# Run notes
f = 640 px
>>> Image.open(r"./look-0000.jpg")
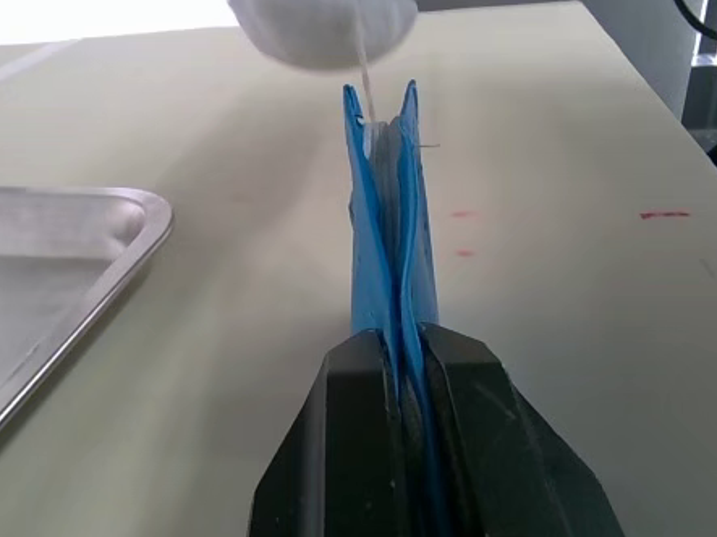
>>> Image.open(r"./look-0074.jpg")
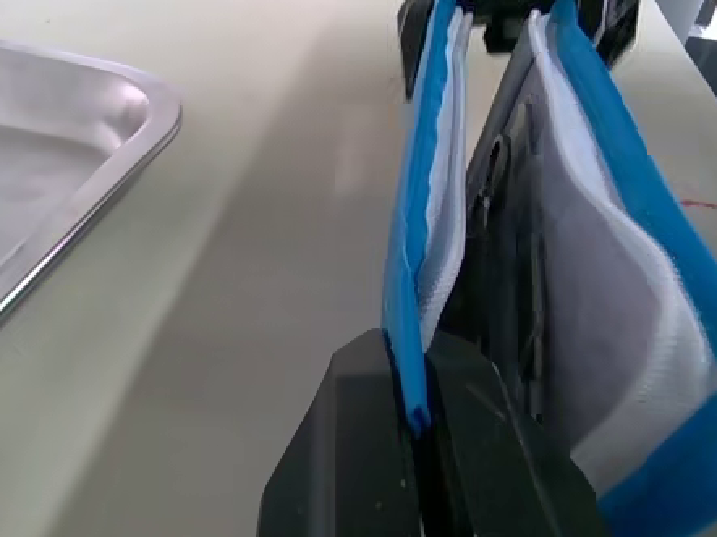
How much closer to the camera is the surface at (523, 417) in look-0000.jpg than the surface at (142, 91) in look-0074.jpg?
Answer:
6.7 inches
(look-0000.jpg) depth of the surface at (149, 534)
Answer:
about 6.6 inches
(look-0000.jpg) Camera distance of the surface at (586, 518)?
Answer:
about 2.5 inches
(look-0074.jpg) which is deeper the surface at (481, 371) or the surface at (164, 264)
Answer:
the surface at (164, 264)
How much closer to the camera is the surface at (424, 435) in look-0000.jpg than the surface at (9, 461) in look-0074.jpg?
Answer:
2.9 inches
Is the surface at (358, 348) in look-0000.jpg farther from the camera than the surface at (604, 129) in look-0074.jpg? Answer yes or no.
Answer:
no
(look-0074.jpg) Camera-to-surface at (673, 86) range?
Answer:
about 14.2 inches
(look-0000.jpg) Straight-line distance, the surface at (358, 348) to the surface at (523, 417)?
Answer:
about 0.9 inches
